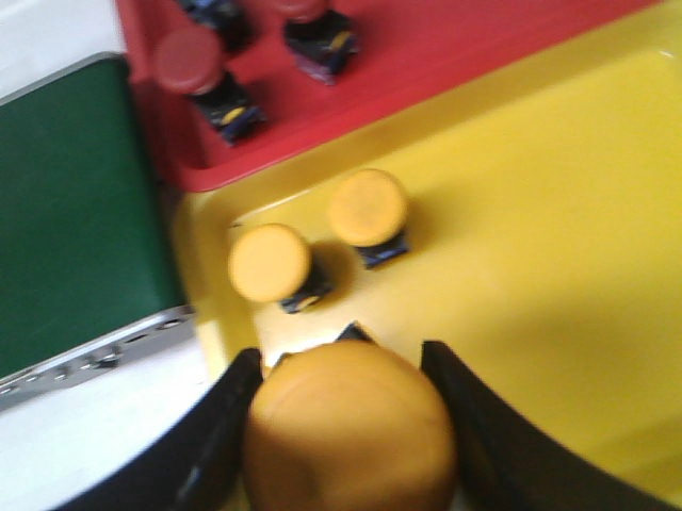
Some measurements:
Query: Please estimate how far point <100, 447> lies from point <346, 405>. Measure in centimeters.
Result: About 30.4 cm.
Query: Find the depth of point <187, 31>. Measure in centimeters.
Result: About 28.7 cm.
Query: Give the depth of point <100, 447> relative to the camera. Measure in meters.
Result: About 0.331 m.
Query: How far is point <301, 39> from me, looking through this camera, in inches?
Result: About 12.3 in.
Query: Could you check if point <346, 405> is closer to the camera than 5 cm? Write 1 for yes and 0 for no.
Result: 0
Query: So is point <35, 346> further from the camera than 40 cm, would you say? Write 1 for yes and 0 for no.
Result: 0
